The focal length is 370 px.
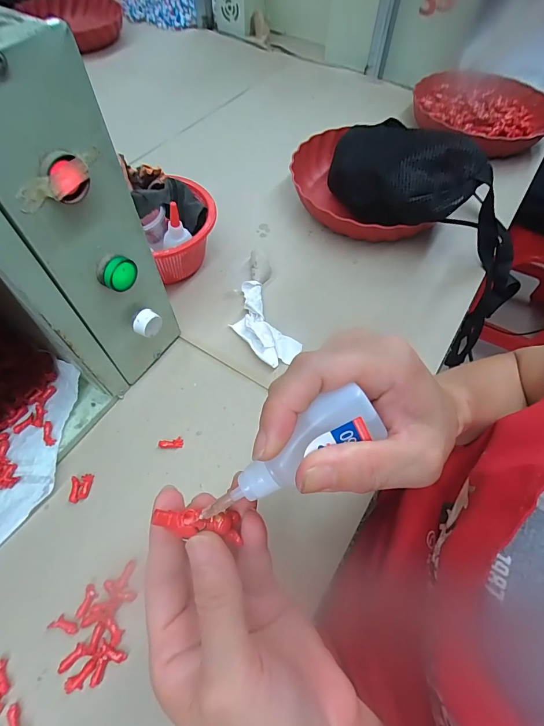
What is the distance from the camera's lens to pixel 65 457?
35.4 centimetres

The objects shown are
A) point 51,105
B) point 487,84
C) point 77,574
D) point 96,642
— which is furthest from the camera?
point 487,84

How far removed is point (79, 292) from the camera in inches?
11.18

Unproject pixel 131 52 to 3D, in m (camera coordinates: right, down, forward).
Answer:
(-0.320, -0.709, 0.839)

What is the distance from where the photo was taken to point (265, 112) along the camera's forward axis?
753 millimetres

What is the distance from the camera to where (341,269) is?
491 millimetres

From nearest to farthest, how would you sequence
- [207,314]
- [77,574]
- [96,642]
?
[96,642] → [77,574] → [207,314]

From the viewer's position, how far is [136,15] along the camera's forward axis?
3.008 feet

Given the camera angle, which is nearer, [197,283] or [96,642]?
[96,642]

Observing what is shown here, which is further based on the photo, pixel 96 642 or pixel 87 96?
pixel 96 642

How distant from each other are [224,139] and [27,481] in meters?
0.67

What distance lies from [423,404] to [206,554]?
116 mm

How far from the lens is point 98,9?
0.90 meters

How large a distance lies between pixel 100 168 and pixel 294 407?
0.713 ft

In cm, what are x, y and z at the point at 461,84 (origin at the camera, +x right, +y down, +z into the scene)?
(34.7, -51.1, 67.4)

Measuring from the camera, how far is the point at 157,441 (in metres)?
0.37

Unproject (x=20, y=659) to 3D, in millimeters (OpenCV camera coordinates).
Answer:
(-191, 226, 279)

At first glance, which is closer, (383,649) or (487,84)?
(383,649)

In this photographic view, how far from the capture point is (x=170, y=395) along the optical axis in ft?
1.29

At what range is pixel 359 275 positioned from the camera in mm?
488

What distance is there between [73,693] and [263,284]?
423 millimetres

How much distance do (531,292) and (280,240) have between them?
125.7 centimetres
